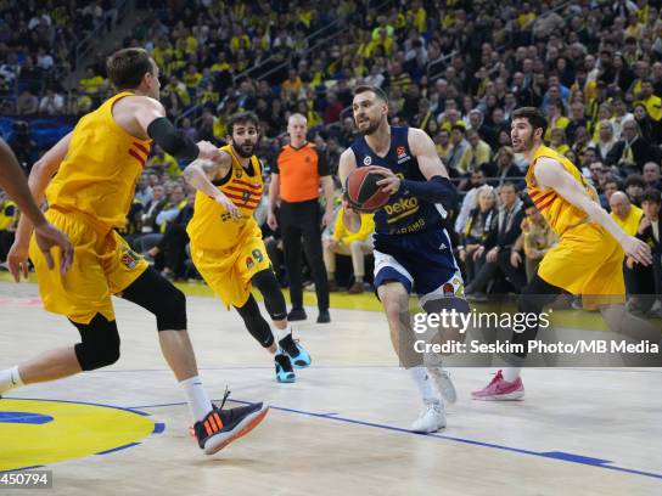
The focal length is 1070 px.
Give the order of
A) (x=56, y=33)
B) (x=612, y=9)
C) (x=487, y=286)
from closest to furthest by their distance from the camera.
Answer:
(x=487, y=286)
(x=612, y=9)
(x=56, y=33)

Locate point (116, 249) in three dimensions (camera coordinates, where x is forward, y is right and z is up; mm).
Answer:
(5314, -1069, -9)

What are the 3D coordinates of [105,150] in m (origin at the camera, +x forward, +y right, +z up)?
(5.17, -1.09, 0.47)

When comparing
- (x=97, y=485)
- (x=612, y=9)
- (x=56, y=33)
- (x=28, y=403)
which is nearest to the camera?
(x=97, y=485)

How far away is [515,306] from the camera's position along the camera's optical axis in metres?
11.7

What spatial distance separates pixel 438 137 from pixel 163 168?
6988mm

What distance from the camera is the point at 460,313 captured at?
620cm

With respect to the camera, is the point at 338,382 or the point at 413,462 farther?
the point at 338,382

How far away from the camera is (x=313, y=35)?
23297 mm

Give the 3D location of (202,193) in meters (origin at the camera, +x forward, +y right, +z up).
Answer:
(7.92, -0.95, 0.40)

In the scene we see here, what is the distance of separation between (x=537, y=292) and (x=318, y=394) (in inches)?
61.6

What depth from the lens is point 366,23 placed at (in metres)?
21.9

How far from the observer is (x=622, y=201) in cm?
1039

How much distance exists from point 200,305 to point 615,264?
7115mm

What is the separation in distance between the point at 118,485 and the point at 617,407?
3.28m

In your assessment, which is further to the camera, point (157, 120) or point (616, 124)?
point (616, 124)

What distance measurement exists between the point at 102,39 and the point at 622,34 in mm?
16048

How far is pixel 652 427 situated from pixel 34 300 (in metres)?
9.66

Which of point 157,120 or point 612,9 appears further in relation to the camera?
point 612,9

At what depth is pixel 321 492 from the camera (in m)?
4.46

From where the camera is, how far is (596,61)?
51.6 feet

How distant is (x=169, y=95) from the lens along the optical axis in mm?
22645

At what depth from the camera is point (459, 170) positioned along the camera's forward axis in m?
14.5
